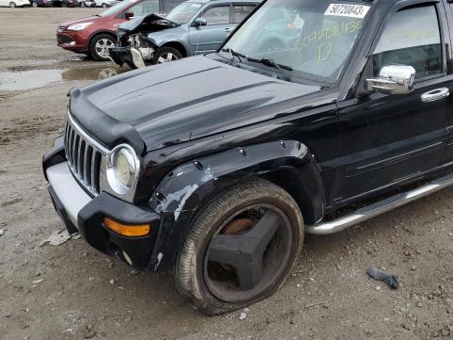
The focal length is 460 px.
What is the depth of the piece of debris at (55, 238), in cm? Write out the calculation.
Opposite edges: (39, 245), (69, 234)
Physical size: about 24.7 cm
Size in pixels = sqrt((69 - 39)^2 + (245 - 234)^2) = 32 px
Distance = focal length * physical size / size in pixels = 460 * 24.7 / 32 = 355.1 cm
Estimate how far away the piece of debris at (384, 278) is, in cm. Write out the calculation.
Opposite edges: (366, 269), (399, 286)
Physical size: about 25.0 cm
Size in pixels = sqrt((399 - 366)^2 + (286 - 269)^2) = 37 px
Distance = focal length * physical size / size in pixels = 460 * 25.0 / 37 = 310.8 cm
